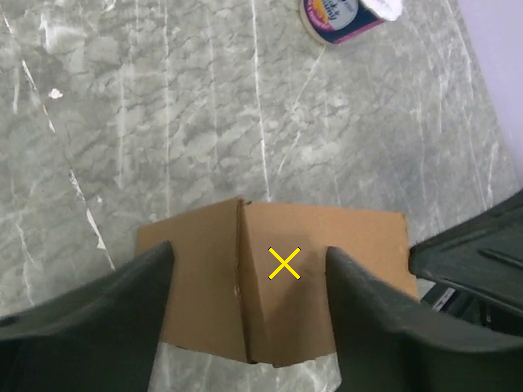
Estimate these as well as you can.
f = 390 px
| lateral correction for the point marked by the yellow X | Right 1.4 cm |
